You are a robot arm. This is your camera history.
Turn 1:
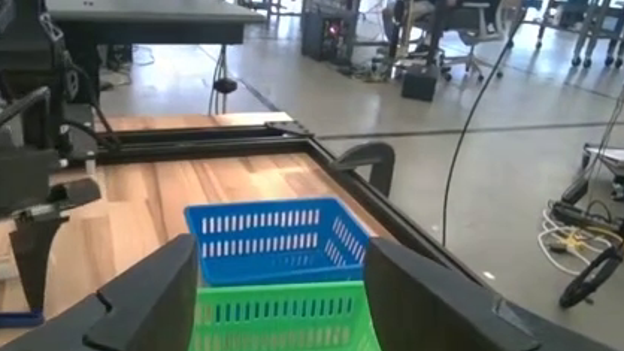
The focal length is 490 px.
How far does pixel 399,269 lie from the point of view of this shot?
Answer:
90 mm
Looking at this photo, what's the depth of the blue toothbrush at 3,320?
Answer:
339 mm
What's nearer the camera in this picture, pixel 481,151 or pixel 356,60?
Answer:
pixel 481,151
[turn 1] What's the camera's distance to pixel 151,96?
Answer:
3276 mm
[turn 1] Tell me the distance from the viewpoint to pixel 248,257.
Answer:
459 mm
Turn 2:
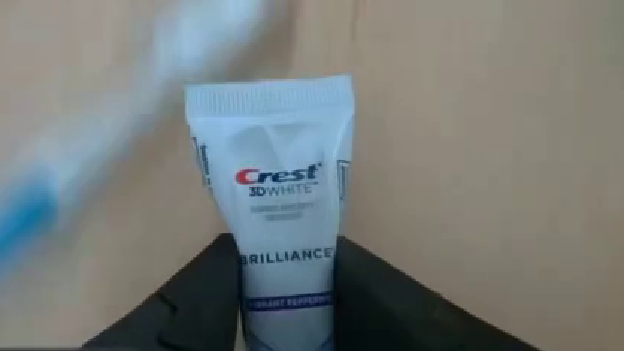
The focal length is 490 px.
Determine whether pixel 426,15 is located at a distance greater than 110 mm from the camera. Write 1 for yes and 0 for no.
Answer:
1
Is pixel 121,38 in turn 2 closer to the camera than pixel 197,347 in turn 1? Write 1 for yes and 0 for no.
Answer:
1
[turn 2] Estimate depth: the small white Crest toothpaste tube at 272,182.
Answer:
96 mm
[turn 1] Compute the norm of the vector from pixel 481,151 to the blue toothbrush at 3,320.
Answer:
3231 mm
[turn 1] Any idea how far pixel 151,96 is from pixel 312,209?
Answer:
3073 mm
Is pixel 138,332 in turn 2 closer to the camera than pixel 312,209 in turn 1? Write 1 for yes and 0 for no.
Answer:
1
